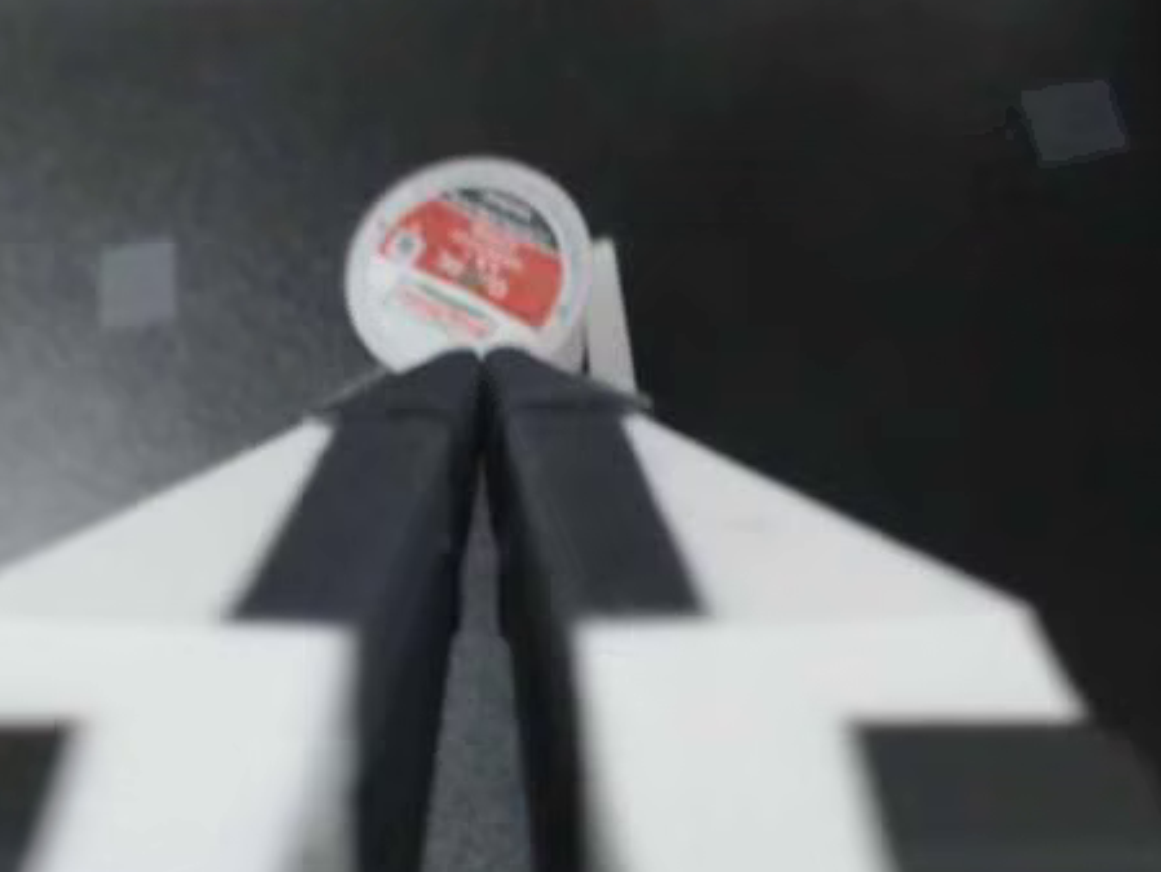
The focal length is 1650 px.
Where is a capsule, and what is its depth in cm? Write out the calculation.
Pixel: (469, 260)
Opposite edges: (347, 261), (590, 264)
Size in the image = √((590 - 347)² + (264 - 261)²) = 243 px
Real size ≈ 4.9 cm
Depth = focal length × real size / size in the image = 1650 × 4.9 / 243 = 33.3 cm
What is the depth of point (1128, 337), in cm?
34.2
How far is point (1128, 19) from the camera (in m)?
0.371
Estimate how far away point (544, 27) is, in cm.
39.5
